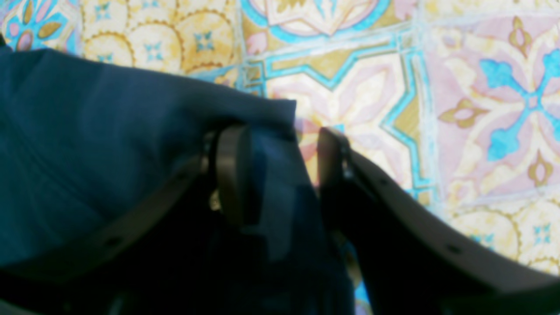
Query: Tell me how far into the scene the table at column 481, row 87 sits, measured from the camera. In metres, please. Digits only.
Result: 0.107
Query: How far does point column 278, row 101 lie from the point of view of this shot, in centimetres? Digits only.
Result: 11.1
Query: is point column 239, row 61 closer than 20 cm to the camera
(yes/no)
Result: Yes
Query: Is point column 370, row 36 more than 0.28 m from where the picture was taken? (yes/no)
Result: No
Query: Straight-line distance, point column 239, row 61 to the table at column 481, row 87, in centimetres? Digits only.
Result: 11.3
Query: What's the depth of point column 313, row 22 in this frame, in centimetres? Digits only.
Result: 11.6
